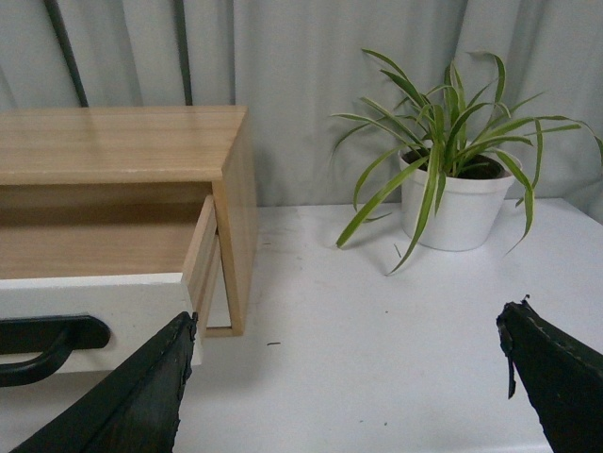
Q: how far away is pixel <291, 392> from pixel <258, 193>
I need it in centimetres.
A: The distance is about 41.2 cm.
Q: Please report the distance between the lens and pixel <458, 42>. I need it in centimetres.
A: Looks like 55.2 cm.
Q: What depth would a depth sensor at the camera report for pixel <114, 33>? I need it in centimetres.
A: Around 53.1 cm.
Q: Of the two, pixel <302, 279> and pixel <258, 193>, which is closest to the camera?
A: Should be pixel <302, 279>.
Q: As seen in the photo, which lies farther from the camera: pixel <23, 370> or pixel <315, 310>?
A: Pixel <315, 310>, I'd say.
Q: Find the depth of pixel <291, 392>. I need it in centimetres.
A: It's roughly 37.6 cm from the lens.
